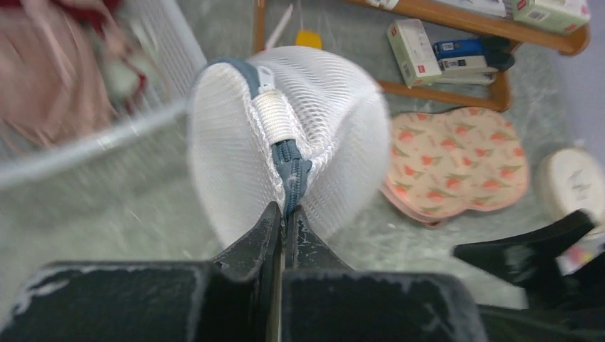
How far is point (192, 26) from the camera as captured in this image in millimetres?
465

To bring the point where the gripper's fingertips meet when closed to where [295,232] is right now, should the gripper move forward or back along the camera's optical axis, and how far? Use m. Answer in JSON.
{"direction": "back", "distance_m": 0.047}

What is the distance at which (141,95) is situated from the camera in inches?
16.05

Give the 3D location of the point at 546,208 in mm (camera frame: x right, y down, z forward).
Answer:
(473, 68, 587)

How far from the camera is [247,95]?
147 millimetres

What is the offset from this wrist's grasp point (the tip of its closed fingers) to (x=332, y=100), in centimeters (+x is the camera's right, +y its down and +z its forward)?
(2.1, -5.4, 0.6)

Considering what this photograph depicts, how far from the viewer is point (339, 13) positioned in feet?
1.80

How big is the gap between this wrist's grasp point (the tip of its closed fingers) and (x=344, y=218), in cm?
3.8

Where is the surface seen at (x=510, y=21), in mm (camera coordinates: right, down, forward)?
(306, -223, 446)

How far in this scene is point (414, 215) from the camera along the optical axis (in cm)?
46.9

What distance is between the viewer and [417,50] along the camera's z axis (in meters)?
0.52

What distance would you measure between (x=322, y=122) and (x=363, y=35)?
0.48 metres

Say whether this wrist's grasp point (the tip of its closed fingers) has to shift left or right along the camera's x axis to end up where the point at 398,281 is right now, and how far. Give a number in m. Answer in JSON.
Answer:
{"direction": "right", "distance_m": 0.016}

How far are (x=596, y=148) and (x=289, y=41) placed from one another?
702 millimetres

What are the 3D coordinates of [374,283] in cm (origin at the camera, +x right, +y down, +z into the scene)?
(0.8, 1.2, 3.3)

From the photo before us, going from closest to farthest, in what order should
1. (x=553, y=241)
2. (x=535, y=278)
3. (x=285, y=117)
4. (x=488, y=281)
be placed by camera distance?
(x=285, y=117) < (x=553, y=241) < (x=535, y=278) < (x=488, y=281)

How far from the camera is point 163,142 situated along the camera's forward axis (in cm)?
41.8

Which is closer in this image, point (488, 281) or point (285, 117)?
point (285, 117)

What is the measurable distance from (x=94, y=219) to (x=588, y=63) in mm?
986

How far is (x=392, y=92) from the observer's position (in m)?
0.53

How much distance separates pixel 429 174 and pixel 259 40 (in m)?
0.34

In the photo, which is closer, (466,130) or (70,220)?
(70,220)

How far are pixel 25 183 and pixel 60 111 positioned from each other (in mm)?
103

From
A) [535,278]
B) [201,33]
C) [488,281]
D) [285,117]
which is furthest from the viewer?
[488,281]

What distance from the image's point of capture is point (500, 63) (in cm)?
54.9

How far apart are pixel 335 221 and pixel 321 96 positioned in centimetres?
6.7

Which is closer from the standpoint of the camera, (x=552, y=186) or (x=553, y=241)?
(x=553, y=241)
